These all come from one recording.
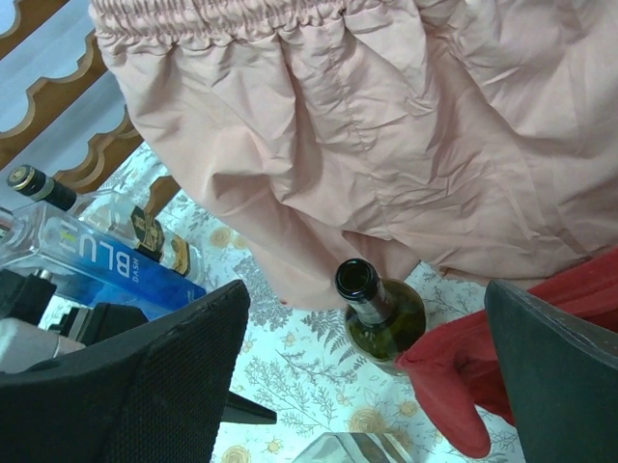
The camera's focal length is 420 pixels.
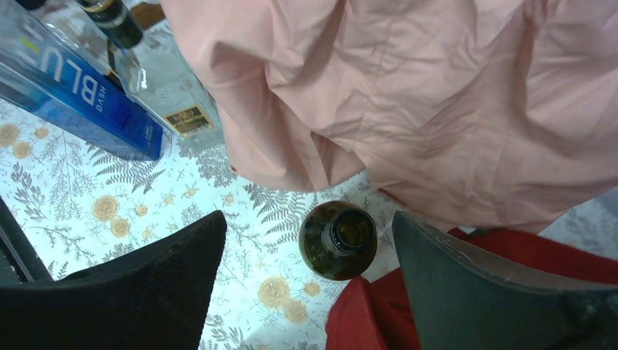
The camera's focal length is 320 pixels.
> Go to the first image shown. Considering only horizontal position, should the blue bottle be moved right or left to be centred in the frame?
right
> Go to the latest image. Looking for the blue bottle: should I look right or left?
left
